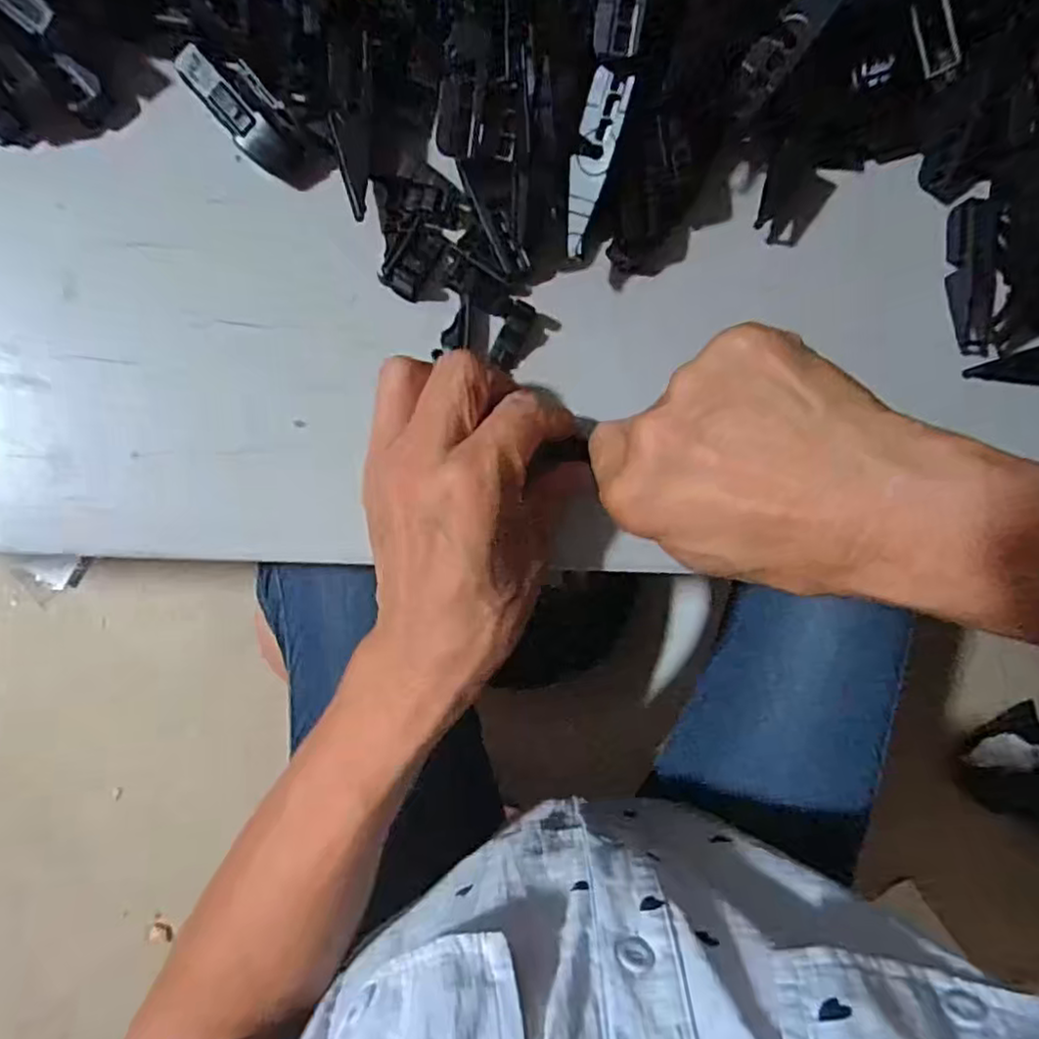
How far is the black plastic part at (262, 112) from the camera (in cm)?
25.8
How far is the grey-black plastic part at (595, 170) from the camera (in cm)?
24.8
